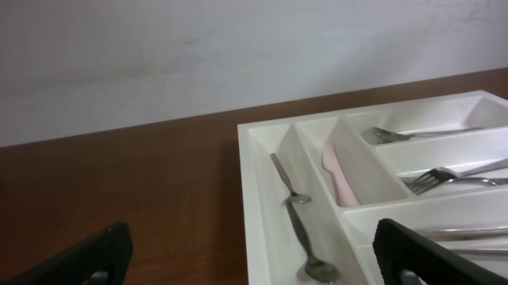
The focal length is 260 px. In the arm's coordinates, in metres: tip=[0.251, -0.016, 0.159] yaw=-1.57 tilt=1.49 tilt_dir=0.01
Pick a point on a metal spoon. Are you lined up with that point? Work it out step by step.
Metal spoon: at (297, 198)
Where the gripper would land if lowered vertically: below the image
Error right in the image ≈ 0.039 m
Error up in the image ≈ 0.190 m
Image right, in the arm's axes = (cos(yaw), sin(yaw)) = (cos(-1.57), sin(-1.57)) = (0.001, -1.000)
Image up, in the arm's axes = (-sin(yaw), cos(yaw)) = (1.000, 0.001)
Move = error right × image right + error up × image up = 0.039 × (0.001, -1.000) + 0.190 × (1.000, 0.001) = (0.190, -0.039) m
New position = tip + move = (0.251, -0.016) + (0.190, -0.039) = (0.441, -0.055) m
Length of the move = √(0.190² + (-0.039)²) = 0.194 m
Lined up (within 0.02 m)? 0.194 ≥ 0.02, so no
